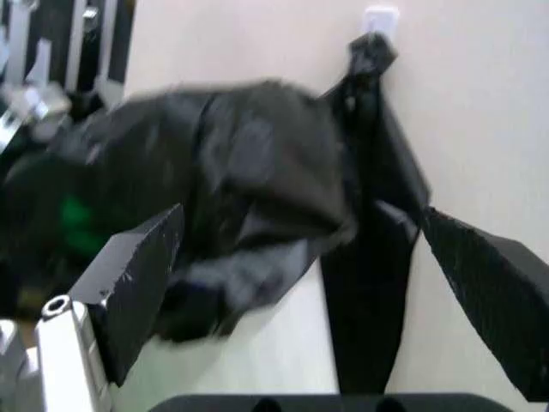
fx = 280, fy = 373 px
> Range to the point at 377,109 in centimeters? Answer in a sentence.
From the look of it, the point at 377,109 is 40.3 cm from the camera.
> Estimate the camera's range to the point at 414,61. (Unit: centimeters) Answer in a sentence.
Relative to the camera, the point at 414,61 sits at a depth of 40.0 cm.
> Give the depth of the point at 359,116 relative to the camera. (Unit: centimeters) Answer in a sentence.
In camera coordinates, the point at 359,116 has a depth of 41.8 cm.
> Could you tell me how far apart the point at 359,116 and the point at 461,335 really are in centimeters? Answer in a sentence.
The actual distance between the point at 359,116 and the point at 461,335 is close to 26.5 cm.
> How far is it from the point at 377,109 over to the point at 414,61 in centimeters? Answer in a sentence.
Taking depth into account, the point at 377,109 and the point at 414,61 are 7.4 cm apart.
